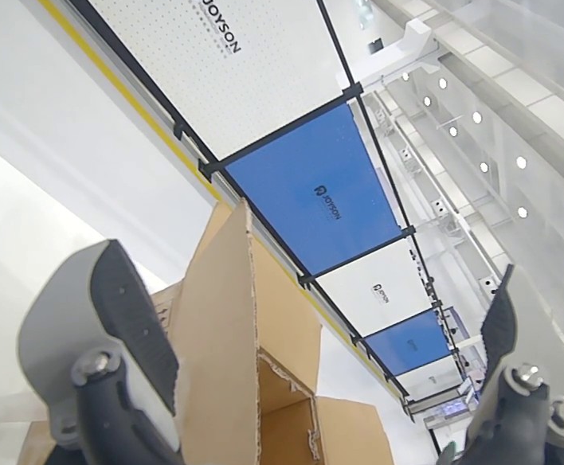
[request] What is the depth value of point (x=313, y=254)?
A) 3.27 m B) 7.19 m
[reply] A
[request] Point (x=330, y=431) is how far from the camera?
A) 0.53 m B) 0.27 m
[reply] A
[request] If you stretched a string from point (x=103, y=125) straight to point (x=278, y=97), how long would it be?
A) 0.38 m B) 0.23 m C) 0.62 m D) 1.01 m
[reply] D
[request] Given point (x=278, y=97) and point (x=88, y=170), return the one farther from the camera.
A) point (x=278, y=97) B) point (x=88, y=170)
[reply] A
